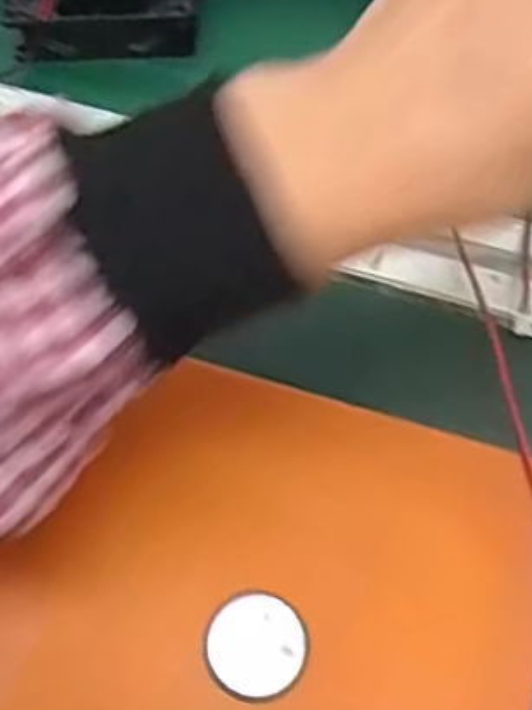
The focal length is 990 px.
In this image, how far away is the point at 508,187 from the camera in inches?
9.27

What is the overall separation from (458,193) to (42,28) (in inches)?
9.55

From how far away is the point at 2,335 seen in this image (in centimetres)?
22.1

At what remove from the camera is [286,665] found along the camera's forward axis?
0.294m

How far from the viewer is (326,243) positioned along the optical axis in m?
0.230

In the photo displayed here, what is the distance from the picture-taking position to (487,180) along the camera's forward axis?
23.3 cm

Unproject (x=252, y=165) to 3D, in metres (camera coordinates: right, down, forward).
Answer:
(-0.003, -0.044, 0.224)

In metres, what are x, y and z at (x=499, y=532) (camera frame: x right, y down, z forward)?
(0.072, 0.054, 0.310)

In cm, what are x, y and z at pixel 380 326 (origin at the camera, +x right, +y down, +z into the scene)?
(6.2, -1.6, 53.6)

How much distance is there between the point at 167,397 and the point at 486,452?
0.341ft

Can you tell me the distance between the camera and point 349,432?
320 millimetres

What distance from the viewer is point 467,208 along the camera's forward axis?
237 millimetres

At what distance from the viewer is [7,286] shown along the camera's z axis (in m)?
0.224

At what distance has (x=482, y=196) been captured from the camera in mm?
235
